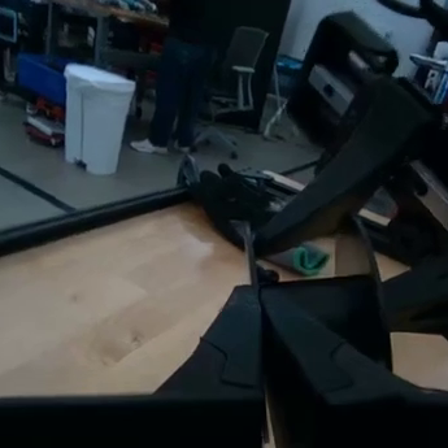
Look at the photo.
What would you say the width of the white bin near x=99, y=90 is? Measure in cm. Leave out the unit.
35
Please, the length of the white bin near x=99, y=90? Measure in cm. Leave out the unit.
57
What distance is the white bin near x=99, y=90 from the camera at? Measure in cm. Leave out the unit.
244
